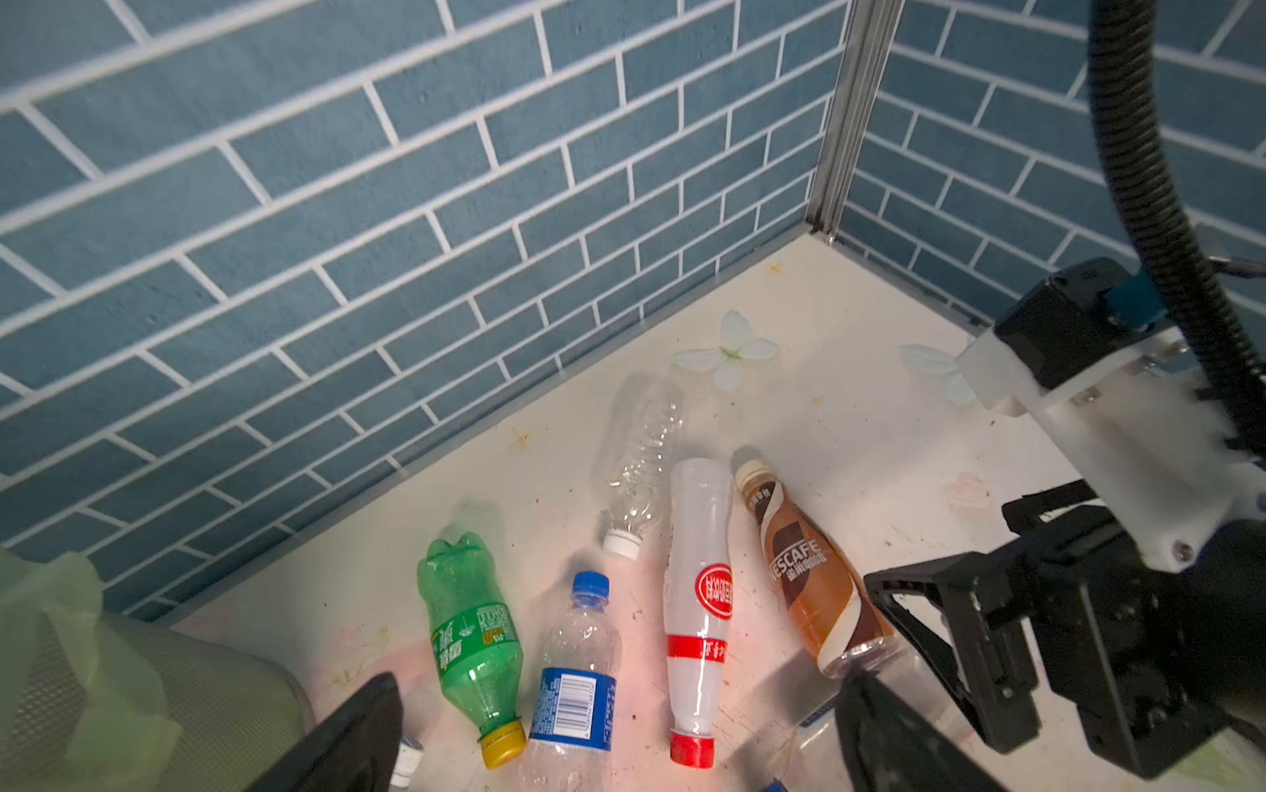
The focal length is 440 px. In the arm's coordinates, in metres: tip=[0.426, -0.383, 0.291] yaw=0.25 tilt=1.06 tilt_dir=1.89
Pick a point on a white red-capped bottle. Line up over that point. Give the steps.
White red-capped bottle: at (699, 618)
Spot straight below the gripper: (653, 735)
Error right in the picture ≈ 0.038 m
Error up in the picture ≈ 0.066 m
Picture right, in the arm's axes = (cos(yaw), sin(yaw)) = (cos(0.25), sin(0.25)) = (0.969, 0.247)
Picture up, in the arm's axes = (-sin(yaw), cos(yaw)) = (-0.247, 0.969)
Move = error right × picture right + error up × picture up = 0.038 × (0.969, 0.247) + 0.066 × (-0.247, 0.969) = (0.021, 0.073) m
Target = tip + move = (0.426, -0.383) + (0.021, 0.073) = (0.447, -0.310) m
Length of the move = √(0.021² + 0.073²) = 0.076 m
Already lined up (within 0.02 m)? 0.076 ≥ 0.02, so no
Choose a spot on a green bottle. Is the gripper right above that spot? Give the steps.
Green bottle: at (472, 631)
Spot straight below the gripper: (653, 735)
Error right in the picture ≈ -0.130 m
Error up in the picture ≈ 0.061 m
Picture right, in the arm's axes = (cos(yaw), sin(yaw)) = (cos(0.25), sin(0.25)) = (0.969, 0.247)
Picture up, in the arm's axes = (-sin(yaw), cos(yaw)) = (-0.247, 0.969)
Move = error right × picture right + error up × picture up = -0.130 × (0.969, 0.247) + 0.061 × (-0.247, 0.969) = (-0.141, 0.027) m
Target = tip + move = (0.426, -0.383) + (-0.141, 0.027) = (0.285, -0.356) m
Length of the move = √((-0.141)² + 0.027²) = 0.144 m
Lined up (within 0.02 m)? 0.144 ≥ 0.02, so no
